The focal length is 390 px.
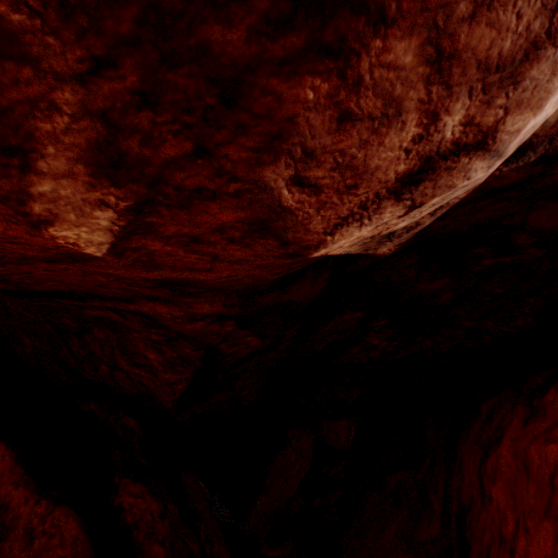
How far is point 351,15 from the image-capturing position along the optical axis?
5.91 feet

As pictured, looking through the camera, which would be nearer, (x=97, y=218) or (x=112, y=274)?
(x=97, y=218)

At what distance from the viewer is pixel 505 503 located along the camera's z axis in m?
4.75

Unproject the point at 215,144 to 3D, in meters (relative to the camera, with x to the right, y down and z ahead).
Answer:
(-0.38, -0.80, 2.22)

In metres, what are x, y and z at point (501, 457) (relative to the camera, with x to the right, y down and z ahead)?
(2.69, 2.15, 5.07)

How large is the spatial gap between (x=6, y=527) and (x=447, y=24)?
239 inches

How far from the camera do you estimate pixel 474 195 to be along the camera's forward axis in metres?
4.12

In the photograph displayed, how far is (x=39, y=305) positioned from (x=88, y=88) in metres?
3.88

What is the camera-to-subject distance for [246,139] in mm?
2209

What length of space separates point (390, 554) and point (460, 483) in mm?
1654

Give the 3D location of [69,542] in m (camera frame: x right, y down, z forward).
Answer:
(-2.26, 2.81, 4.31)

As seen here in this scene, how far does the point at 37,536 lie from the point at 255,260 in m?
3.88

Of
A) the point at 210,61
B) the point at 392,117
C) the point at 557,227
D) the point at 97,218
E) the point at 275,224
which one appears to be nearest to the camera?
the point at 210,61

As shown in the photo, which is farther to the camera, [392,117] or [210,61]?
[392,117]

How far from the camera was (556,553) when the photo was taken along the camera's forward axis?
12.6ft

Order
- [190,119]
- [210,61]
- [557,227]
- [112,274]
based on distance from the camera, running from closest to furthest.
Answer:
[210,61], [190,119], [112,274], [557,227]

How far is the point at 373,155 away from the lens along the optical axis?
250 cm

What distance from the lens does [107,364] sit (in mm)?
5352

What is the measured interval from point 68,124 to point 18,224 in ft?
2.64

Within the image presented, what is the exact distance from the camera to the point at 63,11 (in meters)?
1.58

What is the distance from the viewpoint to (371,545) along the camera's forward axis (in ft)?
22.4

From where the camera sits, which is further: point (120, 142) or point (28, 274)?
point (28, 274)

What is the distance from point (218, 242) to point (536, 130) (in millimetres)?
2911
